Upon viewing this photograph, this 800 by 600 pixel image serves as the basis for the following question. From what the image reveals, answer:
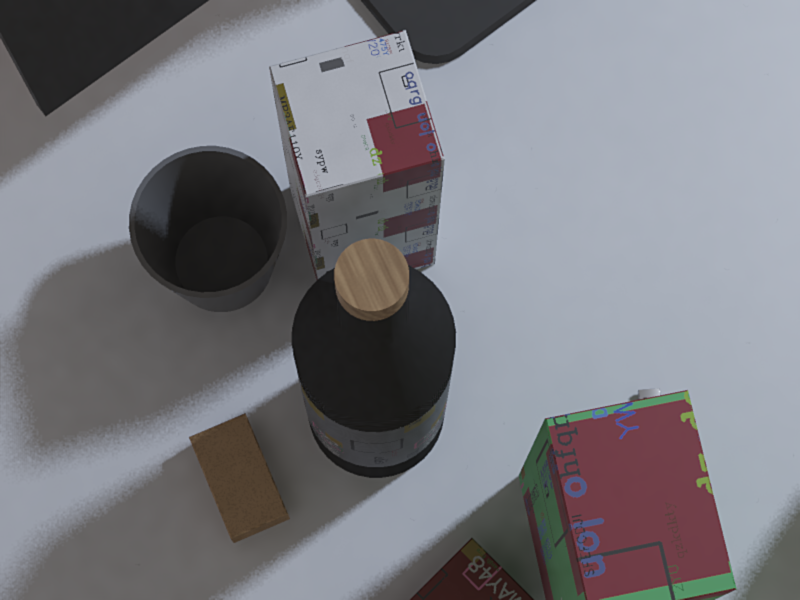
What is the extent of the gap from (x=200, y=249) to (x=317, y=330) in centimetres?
24.4

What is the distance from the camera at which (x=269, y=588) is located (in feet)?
3.321

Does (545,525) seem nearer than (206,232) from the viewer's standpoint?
Yes

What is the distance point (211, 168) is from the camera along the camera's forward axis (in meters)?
1.002

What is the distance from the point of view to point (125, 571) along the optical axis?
101.4cm

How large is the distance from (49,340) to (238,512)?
0.492 ft

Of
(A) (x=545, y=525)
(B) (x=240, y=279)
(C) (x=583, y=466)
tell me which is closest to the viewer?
(C) (x=583, y=466)

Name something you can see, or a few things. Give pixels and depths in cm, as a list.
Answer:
- box (239,478): 100.4 cm

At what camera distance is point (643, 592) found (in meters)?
0.834

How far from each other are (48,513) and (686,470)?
37.0 cm

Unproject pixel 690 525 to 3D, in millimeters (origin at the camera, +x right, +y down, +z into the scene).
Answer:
(131, 102, 841)

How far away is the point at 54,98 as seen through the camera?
37.95 inches

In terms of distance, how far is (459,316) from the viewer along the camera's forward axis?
1.049 m

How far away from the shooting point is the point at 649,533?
33.07 inches

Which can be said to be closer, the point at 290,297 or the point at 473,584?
the point at 473,584

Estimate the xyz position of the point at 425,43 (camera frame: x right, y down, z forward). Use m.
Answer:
(0.015, -0.149, 1.077)

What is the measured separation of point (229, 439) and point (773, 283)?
319 mm

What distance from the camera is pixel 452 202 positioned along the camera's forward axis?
1065 millimetres
